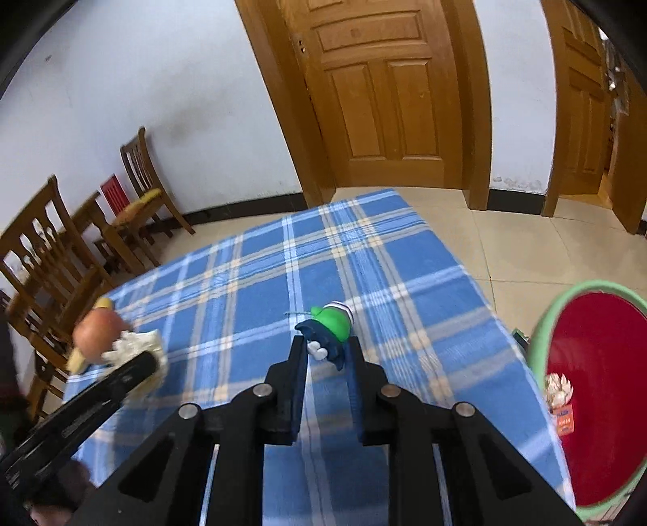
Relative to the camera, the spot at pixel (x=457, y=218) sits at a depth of 1058 millimetres.
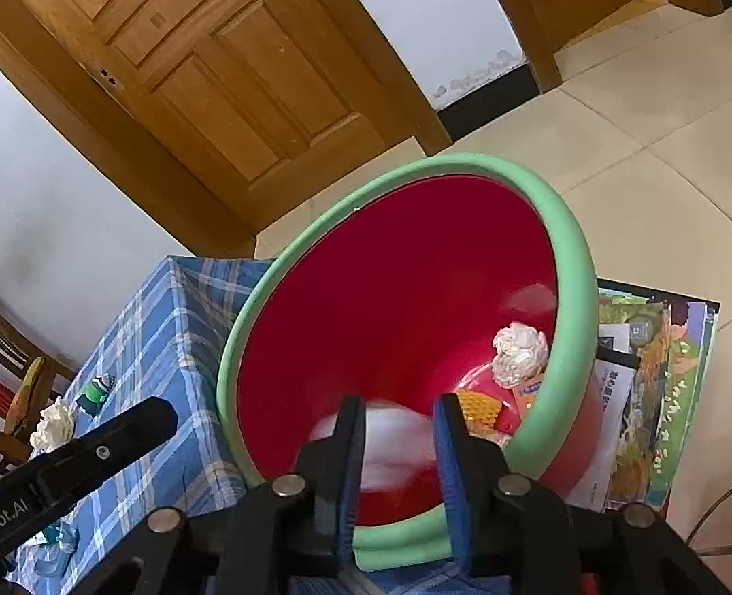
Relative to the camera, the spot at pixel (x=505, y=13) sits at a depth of 987 millimetres.
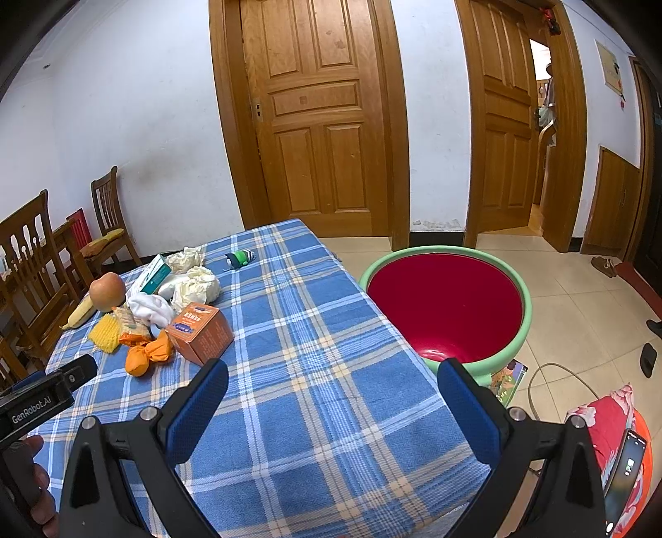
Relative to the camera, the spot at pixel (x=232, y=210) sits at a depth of 1405 millimetres.
